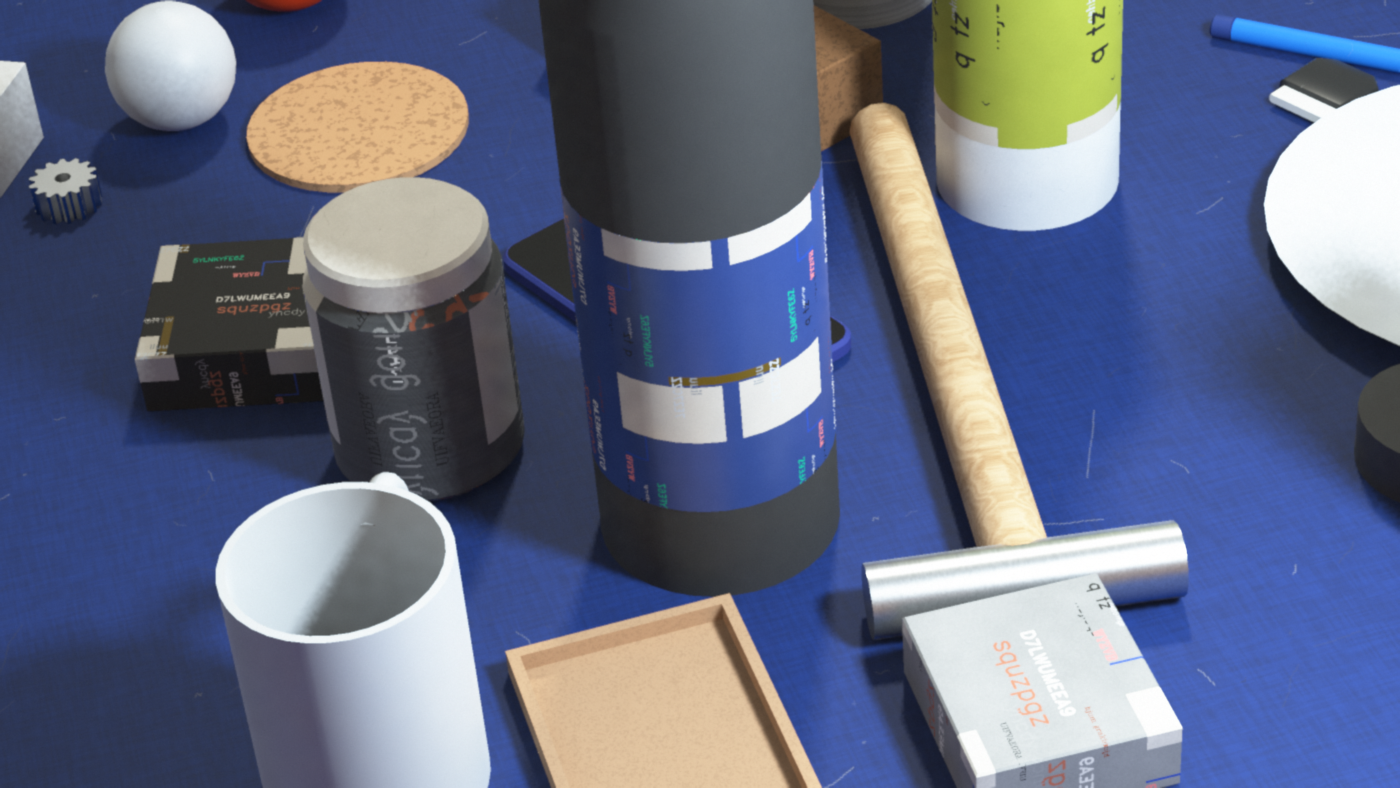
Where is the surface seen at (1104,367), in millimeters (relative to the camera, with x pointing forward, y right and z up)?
(1149, 156, 10)

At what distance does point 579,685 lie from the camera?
1.03 metres

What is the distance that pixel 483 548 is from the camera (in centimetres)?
109.2

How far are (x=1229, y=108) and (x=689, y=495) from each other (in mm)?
374

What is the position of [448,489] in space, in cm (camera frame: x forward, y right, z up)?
(110.5, -9.3, -3.5)

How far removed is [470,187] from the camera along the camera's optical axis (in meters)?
1.27

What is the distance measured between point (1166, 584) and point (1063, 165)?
0.24 m

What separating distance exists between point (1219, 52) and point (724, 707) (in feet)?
1.49

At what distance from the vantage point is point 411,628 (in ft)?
3.03

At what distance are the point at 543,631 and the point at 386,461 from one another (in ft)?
0.31

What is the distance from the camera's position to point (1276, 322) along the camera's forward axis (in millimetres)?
1164

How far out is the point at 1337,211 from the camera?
1201 mm

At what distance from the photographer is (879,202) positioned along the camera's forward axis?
3.975ft

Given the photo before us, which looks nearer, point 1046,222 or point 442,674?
point 442,674

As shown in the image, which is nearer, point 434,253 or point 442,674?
point 442,674

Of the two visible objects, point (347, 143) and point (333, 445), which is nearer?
point (333, 445)

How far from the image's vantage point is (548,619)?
105.9 cm
